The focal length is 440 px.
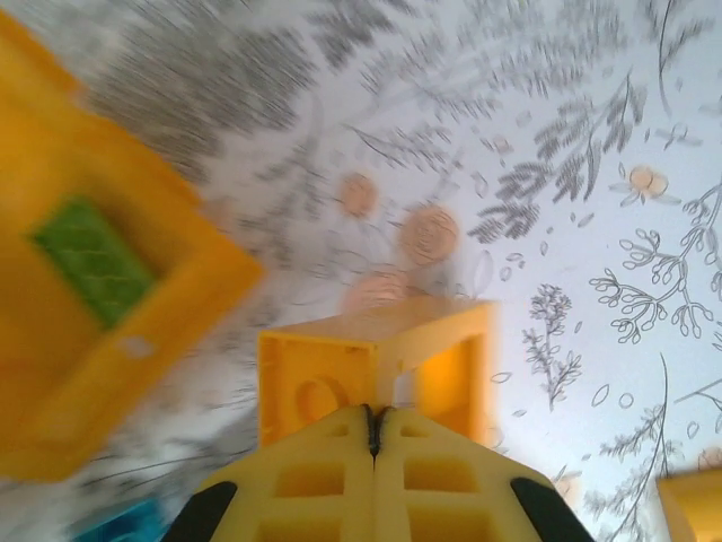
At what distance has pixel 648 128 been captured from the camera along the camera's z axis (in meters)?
0.207

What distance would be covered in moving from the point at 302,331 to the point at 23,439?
13.4cm

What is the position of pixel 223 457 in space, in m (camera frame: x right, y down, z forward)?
(-0.065, 0.085, 0.201)

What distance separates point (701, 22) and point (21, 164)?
1.118ft

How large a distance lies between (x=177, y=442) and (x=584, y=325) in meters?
0.195

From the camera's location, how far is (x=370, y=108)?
0.704ft

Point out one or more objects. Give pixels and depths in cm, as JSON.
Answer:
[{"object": "blurred orange bin", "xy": [170, 328], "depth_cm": 16.6}, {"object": "green brick", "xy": [90, 260], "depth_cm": 20.1}]

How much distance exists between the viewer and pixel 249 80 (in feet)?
0.719

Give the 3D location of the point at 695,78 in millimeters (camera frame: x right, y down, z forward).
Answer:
(158, -92, 208)

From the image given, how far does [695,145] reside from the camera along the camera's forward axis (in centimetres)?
20.5

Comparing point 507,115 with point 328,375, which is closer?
point 328,375

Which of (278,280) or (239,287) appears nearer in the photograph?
(239,287)

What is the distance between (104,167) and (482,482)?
14.1 centimetres

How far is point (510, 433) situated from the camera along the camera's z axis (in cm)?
19.6

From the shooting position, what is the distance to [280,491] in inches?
2.81

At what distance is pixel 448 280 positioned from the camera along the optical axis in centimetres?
20.4

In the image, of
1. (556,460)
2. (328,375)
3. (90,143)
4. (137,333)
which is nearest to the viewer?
(328,375)

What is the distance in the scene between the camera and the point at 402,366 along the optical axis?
0.099 metres
